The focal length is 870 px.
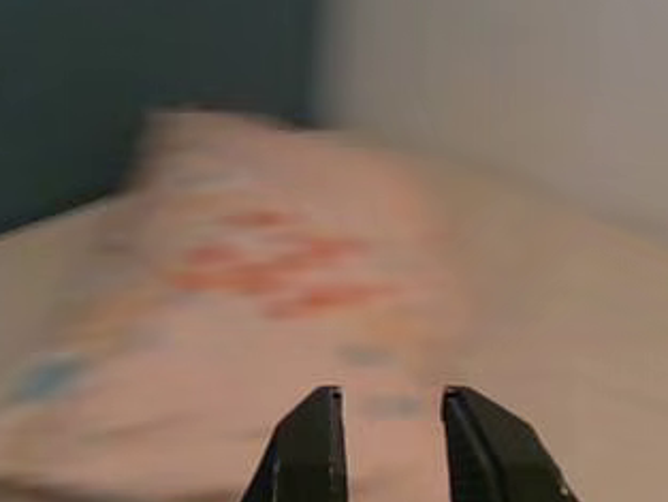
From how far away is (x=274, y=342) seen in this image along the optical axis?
0.68 m

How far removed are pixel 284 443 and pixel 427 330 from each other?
2.218 ft

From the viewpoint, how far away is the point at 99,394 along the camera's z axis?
0.63 metres

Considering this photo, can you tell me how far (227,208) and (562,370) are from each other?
378mm

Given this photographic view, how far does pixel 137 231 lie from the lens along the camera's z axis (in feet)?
2.80

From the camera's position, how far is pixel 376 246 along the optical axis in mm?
835

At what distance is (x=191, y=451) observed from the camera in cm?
60.4

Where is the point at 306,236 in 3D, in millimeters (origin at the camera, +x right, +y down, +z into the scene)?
(-25, -13, 816)

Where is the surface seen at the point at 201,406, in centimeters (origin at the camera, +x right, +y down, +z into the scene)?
(-9.5, 11.3, 62.1)

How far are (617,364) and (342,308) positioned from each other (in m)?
0.35

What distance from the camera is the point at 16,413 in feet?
2.07

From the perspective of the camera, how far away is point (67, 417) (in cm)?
61.7

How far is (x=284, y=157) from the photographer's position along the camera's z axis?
37.46 inches

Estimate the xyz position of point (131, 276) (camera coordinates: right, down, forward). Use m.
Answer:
(-0.181, 0.024, 0.775)

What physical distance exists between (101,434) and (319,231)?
0.31 meters

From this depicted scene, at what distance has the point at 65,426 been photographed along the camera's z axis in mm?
613
